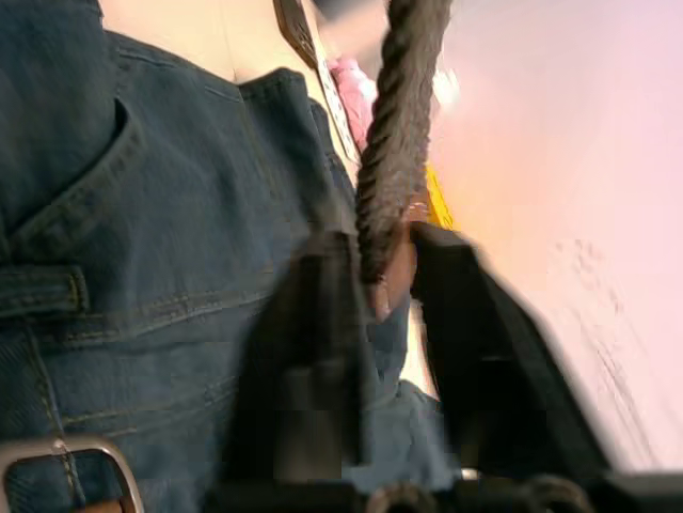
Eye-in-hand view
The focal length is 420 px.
Euclidean the spot at x=403, y=88–the spot at x=245, y=373 (cm): 5.5
the spot at x=93, y=122 observed depth (cm): 15.6
the spot at x=324, y=97 distance from the spot at x=93, y=122 (cm): 43.9
viewer distance to the spot at x=245, y=373 (cm): 6.6
